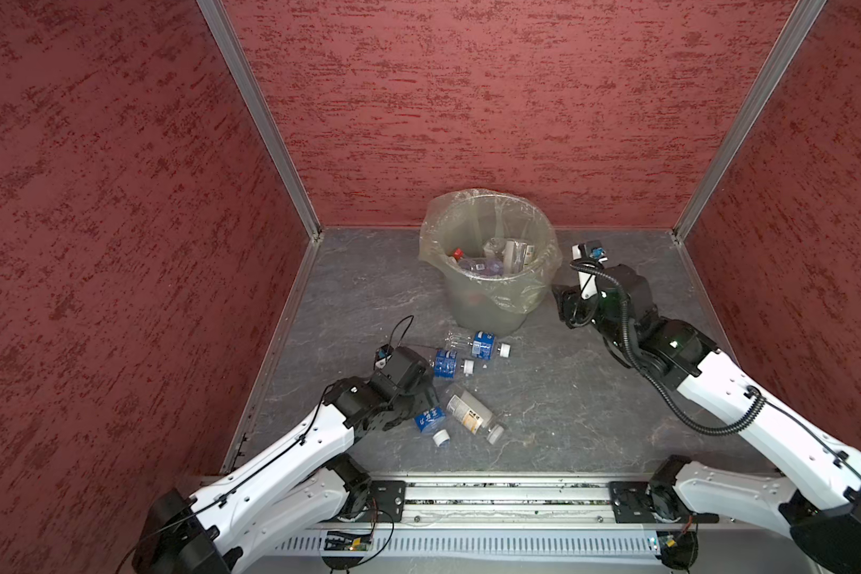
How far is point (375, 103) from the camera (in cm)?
93.9
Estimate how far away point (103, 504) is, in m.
0.579
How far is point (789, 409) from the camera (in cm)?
44.5
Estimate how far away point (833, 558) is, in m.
0.427
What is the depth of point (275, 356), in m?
1.000
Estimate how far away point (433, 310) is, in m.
1.053
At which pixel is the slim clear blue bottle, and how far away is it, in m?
(494, 267), 0.958 m
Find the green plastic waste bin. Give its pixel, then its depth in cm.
(471, 239), 100.4 cm
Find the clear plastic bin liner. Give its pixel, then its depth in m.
(461, 218), 0.939 m
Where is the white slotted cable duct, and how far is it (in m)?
(328, 543), 0.744 m
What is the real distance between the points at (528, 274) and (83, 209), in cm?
70.2
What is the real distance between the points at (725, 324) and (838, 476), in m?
0.737
